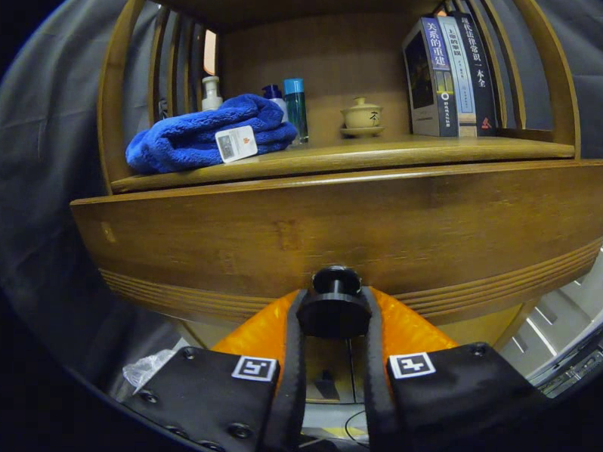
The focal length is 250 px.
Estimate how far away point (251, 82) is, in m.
0.548
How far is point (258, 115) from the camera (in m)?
0.278
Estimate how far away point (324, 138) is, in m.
0.585
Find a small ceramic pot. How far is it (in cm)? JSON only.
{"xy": [363, 115], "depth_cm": 46.3}
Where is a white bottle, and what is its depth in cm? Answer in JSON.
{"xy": [211, 101], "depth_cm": 44.7}
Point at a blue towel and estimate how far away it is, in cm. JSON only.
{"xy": [174, 147], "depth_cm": 19.0}
